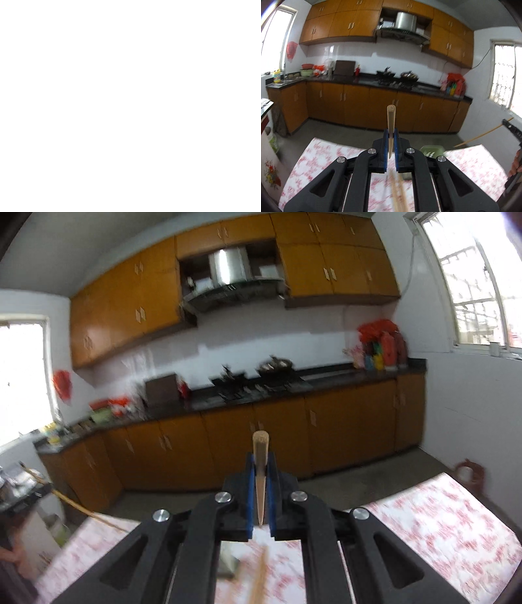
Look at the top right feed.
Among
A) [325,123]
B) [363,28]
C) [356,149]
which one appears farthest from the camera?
[325,123]

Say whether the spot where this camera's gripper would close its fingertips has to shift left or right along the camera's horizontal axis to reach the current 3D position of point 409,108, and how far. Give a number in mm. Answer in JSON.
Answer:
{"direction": "right", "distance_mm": 268}

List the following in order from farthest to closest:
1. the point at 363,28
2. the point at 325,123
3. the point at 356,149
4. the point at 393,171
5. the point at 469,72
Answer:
the point at 469,72 > the point at 325,123 > the point at 363,28 > the point at 356,149 > the point at 393,171

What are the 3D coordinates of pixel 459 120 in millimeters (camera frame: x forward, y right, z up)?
(1657, 1365, -284)

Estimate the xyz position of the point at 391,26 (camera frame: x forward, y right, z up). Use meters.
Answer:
(1.444, 0.003, 1.485)

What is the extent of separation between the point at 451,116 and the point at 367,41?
2.01m

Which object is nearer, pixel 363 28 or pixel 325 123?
pixel 363 28

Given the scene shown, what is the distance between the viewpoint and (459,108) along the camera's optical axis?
155.5 centimetres

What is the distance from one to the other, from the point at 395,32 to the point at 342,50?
105.8 centimetres

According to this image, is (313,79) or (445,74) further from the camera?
(445,74)

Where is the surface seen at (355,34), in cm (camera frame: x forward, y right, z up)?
(118.1, -53.5, 107.9)

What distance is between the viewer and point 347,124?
148.8 centimetres

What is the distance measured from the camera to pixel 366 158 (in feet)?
0.22

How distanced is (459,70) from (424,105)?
4.692 feet

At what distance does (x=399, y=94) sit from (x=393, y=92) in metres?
0.09

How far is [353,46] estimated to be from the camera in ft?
5.11

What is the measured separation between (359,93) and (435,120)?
1.29 metres

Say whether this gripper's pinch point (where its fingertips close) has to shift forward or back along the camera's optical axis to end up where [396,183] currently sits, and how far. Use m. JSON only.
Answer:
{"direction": "forward", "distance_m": 0.162}

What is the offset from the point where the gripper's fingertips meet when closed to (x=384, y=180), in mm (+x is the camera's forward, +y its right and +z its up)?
(169, -26, -243)

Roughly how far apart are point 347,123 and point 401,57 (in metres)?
1.50

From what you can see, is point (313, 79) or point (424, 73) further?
point (424, 73)

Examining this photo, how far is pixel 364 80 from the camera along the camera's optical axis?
56.20 inches

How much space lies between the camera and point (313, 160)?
279 millimetres

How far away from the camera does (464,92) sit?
168.1 centimetres

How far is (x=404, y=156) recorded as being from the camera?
73 millimetres

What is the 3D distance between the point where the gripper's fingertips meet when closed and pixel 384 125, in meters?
1.44

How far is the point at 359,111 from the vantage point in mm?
1423
